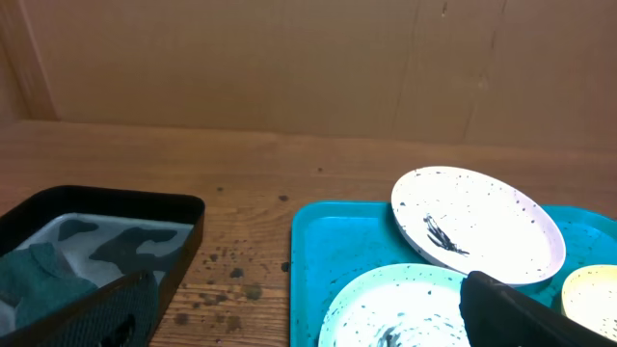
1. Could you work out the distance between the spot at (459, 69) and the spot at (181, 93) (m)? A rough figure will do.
0.49m
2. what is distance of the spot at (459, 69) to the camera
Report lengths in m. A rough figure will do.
0.54m
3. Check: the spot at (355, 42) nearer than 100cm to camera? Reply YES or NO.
YES
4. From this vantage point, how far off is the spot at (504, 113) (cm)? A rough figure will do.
58cm
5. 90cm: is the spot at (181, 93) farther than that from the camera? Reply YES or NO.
NO
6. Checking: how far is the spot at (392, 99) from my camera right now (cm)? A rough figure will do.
57cm
